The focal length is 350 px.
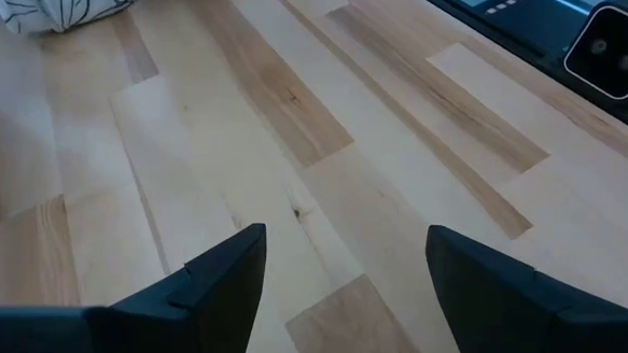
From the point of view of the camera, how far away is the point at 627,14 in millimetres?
186

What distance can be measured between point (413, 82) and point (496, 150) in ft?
0.252

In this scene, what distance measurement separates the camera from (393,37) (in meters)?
0.284

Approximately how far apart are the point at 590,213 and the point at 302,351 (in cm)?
16.5

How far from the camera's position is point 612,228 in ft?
0.579

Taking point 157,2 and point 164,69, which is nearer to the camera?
point 164,69

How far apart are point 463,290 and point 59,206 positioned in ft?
0.788

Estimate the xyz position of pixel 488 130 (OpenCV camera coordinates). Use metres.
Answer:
(0.111, -0.029, 0.220)

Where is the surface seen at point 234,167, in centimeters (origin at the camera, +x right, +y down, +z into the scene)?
(-5.1, -0.6, 22.4)

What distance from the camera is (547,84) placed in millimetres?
236

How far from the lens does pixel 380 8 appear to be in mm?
309

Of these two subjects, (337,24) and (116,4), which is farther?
(116,4)

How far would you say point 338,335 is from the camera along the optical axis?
0.162 metres

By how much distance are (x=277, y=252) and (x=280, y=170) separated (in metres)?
0.054

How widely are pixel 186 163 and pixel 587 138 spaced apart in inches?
9.89

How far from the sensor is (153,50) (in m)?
0.309

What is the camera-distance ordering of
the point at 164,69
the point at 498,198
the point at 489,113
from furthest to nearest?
the point at 164,69, the point at 489,113, the point at 498,198

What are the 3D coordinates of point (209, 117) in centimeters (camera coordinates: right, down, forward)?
(-7.5, -4.2, 25.2)

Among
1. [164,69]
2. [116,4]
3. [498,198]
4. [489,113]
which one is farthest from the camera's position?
[116,4]

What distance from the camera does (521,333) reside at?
63mm

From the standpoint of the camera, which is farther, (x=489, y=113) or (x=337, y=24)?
(x=337, y=24)

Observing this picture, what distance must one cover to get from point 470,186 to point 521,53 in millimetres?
131

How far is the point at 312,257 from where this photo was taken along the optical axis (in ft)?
0.605
